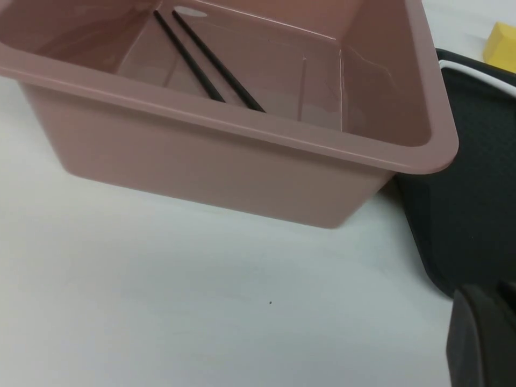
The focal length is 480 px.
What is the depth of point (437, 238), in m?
0.310
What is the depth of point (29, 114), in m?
0.297
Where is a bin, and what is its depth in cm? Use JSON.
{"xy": [226, 121], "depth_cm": 20.1}
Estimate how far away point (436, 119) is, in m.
0.248
